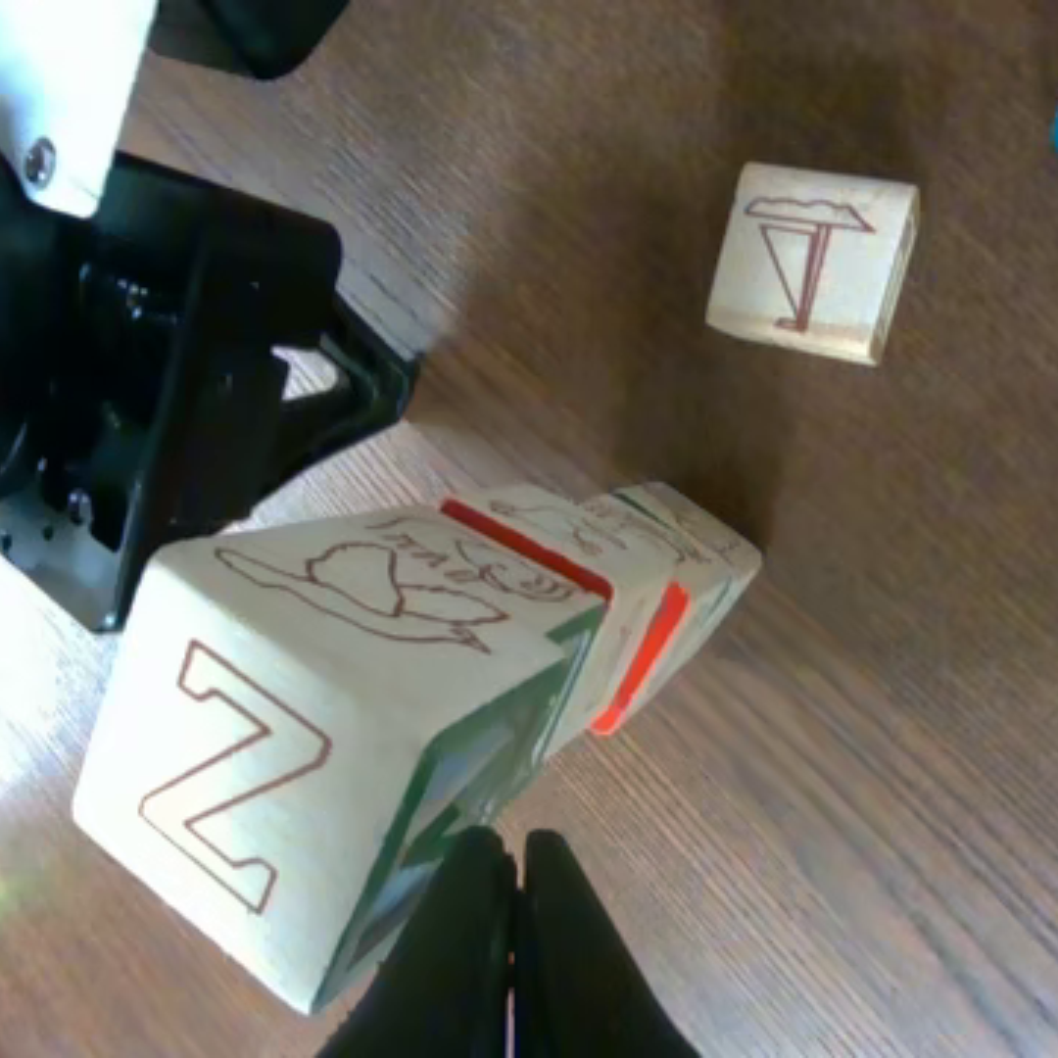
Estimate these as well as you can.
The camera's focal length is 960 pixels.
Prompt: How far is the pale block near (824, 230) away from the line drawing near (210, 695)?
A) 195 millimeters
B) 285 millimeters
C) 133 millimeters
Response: C)

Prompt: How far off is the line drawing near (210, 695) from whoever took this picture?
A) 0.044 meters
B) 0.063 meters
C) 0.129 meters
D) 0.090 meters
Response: D)

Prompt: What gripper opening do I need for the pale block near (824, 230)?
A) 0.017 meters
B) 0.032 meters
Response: B)

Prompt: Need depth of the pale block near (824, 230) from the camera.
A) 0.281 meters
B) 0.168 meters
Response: B)

